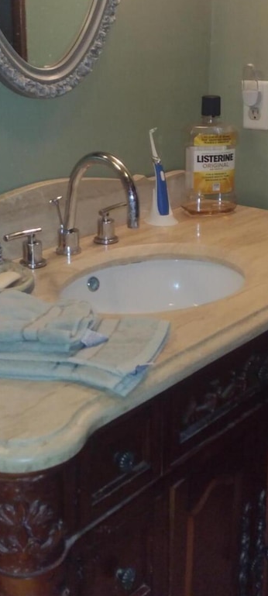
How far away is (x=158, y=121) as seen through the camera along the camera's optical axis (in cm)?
166

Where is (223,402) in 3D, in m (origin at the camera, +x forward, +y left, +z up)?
(1.12, -0.12, -0.14)

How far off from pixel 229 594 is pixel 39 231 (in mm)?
638

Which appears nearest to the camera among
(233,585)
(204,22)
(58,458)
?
(58,458)

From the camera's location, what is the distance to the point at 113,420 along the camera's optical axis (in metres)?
0.90

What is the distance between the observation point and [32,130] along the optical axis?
4.45 feet

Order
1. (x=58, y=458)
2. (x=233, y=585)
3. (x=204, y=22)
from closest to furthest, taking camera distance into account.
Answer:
(x=58, y=458), (x=233, y=585), (x=204, y=22)

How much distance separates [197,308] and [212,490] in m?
0.26

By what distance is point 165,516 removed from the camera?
3.47ft

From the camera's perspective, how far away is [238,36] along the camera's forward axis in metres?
1.71

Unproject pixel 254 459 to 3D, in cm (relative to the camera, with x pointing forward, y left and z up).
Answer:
(124, -18, -24)

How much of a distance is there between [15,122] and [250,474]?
675 millimetres

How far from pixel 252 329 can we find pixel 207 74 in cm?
89

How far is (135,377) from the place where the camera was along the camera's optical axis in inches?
34.5

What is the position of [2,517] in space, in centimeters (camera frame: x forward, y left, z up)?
(81, 13, -21)

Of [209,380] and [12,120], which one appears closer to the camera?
[209,380]

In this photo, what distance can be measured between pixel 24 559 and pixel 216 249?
726 millimetres

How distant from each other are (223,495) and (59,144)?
66cm

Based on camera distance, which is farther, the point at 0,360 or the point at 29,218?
the point at 29,218

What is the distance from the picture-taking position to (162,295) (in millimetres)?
1429

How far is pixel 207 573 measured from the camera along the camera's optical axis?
1.19 metres

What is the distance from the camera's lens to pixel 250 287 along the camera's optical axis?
1.20 m

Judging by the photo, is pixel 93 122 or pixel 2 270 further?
pixel 93 122
